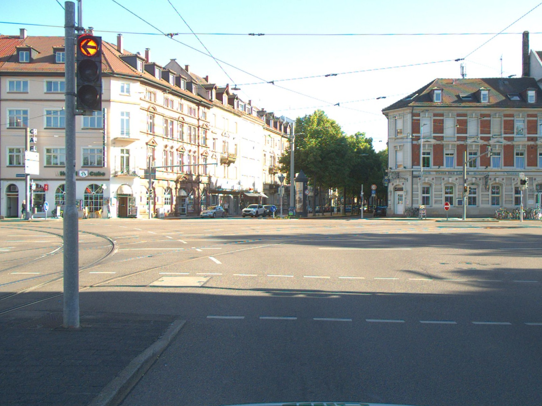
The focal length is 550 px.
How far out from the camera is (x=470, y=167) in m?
57.2

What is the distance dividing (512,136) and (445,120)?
735cm

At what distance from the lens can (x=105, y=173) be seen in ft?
190

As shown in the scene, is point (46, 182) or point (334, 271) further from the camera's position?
point (46, 182)

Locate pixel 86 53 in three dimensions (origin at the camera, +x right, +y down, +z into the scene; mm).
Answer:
(-2041, -1582, 6172)

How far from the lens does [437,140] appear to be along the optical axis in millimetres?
57087

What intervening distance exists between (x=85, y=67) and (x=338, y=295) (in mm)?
4901

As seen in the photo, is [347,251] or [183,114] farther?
[183,114]

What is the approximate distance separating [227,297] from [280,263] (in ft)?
15.4

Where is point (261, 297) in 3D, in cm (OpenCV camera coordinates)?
(-14, 138, 834)

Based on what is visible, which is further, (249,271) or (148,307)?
(249,271)

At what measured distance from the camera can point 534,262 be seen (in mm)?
13607

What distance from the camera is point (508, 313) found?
7.49 meters

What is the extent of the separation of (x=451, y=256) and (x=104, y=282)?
363 inches

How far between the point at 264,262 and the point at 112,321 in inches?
252

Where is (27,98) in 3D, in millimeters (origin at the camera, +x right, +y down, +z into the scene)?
(-25304, -10359, 58230)

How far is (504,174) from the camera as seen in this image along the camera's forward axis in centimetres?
5686

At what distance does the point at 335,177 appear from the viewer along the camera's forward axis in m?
79.5

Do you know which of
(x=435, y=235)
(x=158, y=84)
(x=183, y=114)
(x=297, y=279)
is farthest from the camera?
(x=183, y=114)

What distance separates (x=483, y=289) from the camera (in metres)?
9.45

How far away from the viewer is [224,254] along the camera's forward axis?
14.7m

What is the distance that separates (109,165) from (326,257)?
47.7 metres

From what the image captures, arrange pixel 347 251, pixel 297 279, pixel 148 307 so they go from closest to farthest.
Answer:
pixel 148 307 < pixel 297 279 < pixel 347 251
